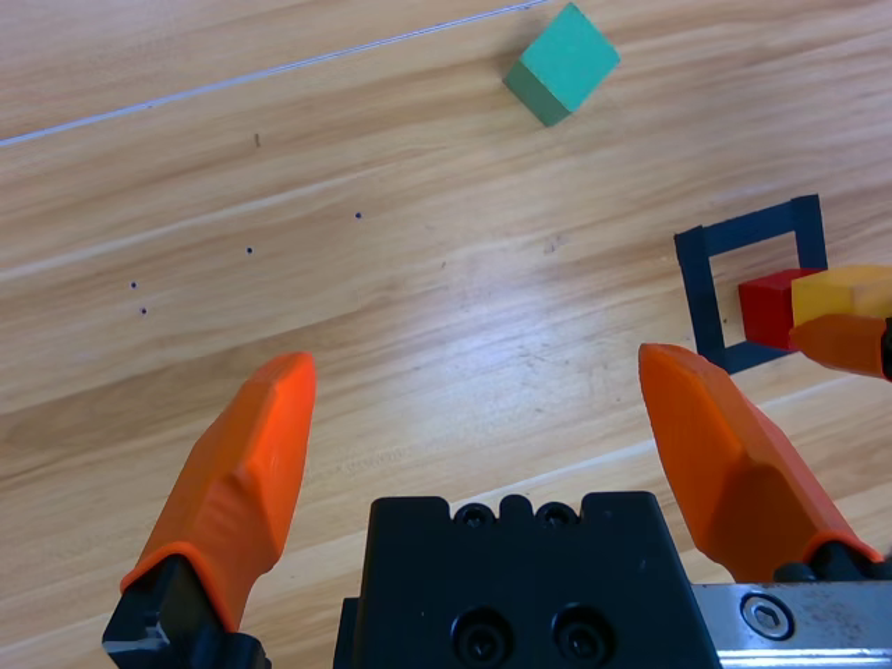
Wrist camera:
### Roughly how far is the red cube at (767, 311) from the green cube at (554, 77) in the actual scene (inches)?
Approximately 7.6 in.

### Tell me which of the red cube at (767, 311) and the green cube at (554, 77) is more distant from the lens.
The red cube sits farther back.

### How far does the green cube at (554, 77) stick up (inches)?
I'd say 1.6 in.

